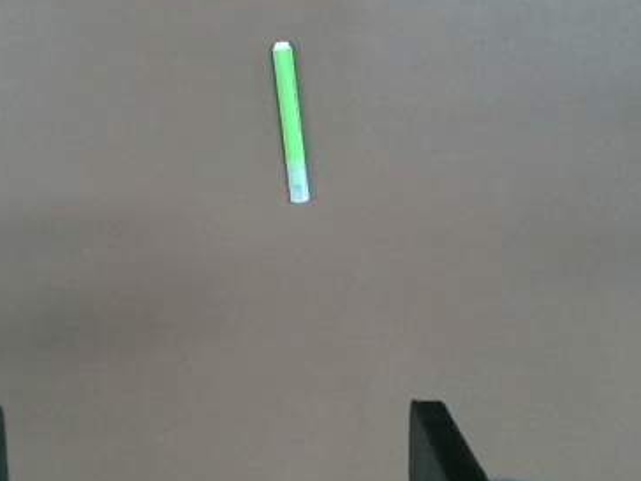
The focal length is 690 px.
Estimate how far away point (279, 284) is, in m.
0.58
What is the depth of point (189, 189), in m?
0.58
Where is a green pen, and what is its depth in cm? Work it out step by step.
Pixel: (280, 51)
Edge pixels: (281, 41), (300, 202)
Span in pixels = √((300 − 281)² + (202 − 41)²) = 162 px
True span ≈ 13.4 cm
Distance from the camera = focal length × true span / span in pixels = 690 × 13.4 / 162 = 57.1 cm
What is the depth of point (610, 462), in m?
0.60
